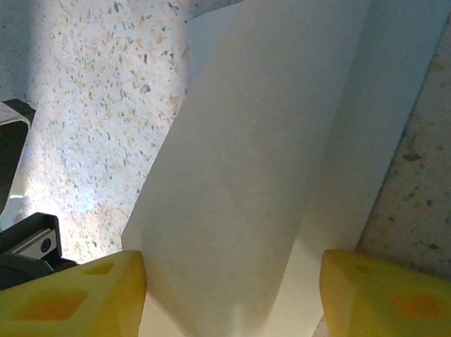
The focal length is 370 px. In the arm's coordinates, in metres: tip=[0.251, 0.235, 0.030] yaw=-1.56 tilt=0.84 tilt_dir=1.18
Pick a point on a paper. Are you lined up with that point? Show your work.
Paper: pixel (216, 220)
Spot straight below the gripper: (235, 267)
Offset right in the picture ≈ -0.005 m
Offset up in the picture ≈ 0.012 m
Picture right, in the arm's axes = (cos(yaw), sin(yaw)) = (cos(-1.56), sin(-1.56)) = (0.011, -1.000)
Picture up, in the arm's axes = (-sin(yaw), cos(yaw)) = (1.000, 0.011)
Move = offset right × picture right + offset up × picture up = -0.005 × (0.011, -1.000) + 0.012 × (1.000, 0.011) = (0.012, 0.005) m
Target = tip + move = (0.251, 0.235) + (0.012, 0.005) = (0.263, 0.240) m
Length of the move = √(0.012² + 0.005²) = 0.013 m
Lined up (within 0.02 m)? 0.013 < 0.02, so yes
